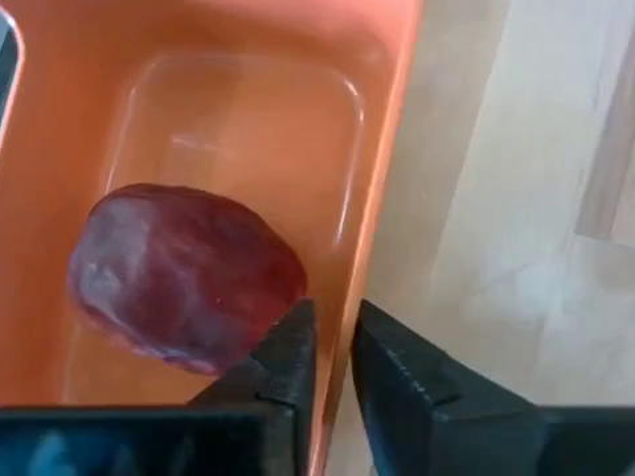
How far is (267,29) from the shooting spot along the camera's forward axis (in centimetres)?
15.9

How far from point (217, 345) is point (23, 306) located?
83mm

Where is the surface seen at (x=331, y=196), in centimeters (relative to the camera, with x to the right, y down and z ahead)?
(0.5, -1.5, 16.1)

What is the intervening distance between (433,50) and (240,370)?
0.507 feet

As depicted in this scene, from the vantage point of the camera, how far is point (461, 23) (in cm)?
17.3

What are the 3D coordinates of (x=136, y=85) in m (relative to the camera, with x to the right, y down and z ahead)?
(-0.078, -0.066, 0.180)

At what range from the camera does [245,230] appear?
0.132m

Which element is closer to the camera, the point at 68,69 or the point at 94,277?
the point at 94,277

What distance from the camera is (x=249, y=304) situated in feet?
0.401

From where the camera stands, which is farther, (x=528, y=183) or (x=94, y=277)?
(x=528, y=183)

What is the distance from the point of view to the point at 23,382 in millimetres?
150

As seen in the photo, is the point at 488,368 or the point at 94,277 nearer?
the point at 94,277

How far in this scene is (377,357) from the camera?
0.264 ft

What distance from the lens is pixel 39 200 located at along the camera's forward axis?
5.92 inches

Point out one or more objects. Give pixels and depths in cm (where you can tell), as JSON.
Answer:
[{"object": "red apple", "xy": [188, 287], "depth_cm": 11.9}, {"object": "orange tray", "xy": [381, 158]}]

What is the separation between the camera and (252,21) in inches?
6.28

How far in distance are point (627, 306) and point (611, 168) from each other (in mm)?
49

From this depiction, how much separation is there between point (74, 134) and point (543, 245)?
18.1cm
